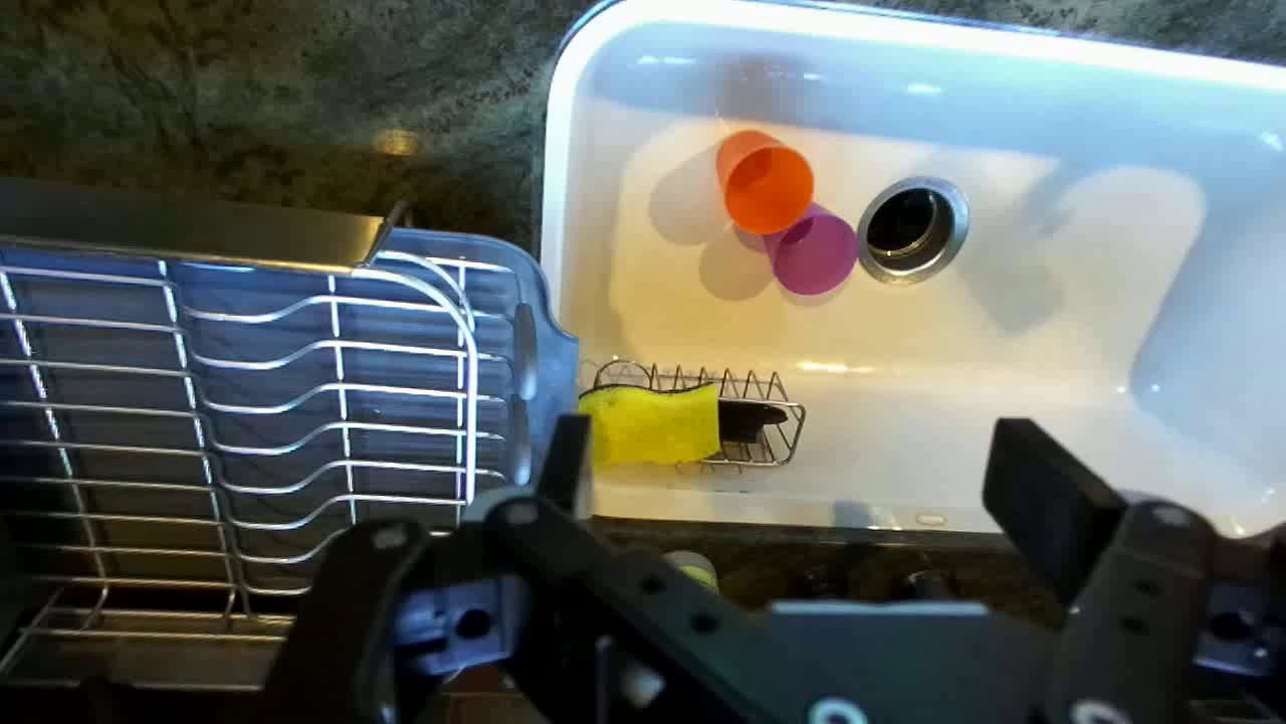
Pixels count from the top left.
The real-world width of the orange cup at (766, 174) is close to 3 inches.
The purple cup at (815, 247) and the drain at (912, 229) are 5 inches apart.
